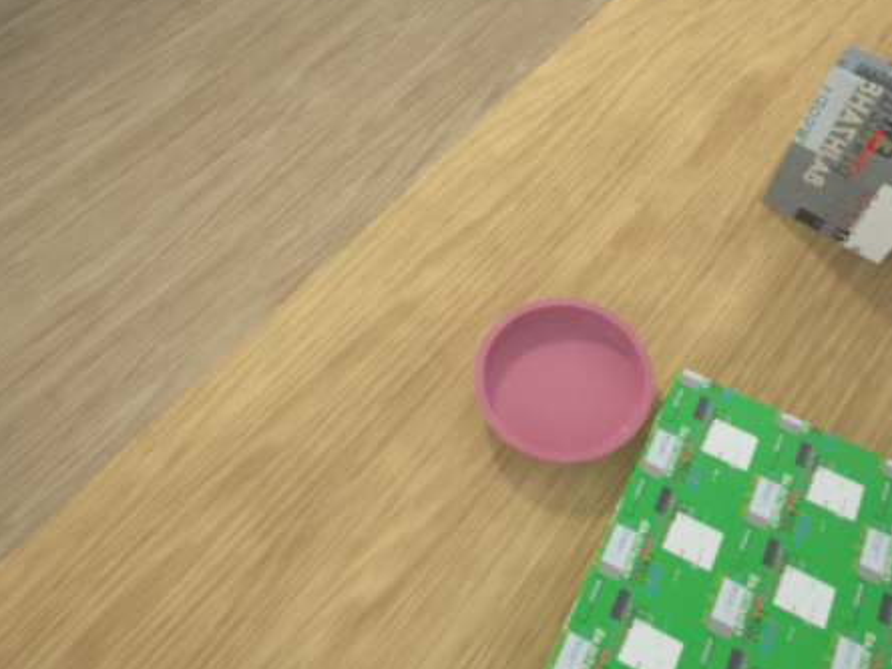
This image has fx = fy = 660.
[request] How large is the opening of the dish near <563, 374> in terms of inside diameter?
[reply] 3 in
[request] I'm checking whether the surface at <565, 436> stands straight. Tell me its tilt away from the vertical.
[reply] 90°
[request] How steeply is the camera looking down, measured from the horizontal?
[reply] 61°
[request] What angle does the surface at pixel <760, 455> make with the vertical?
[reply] 90°
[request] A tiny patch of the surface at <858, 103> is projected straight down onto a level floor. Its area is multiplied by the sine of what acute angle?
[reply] 0°
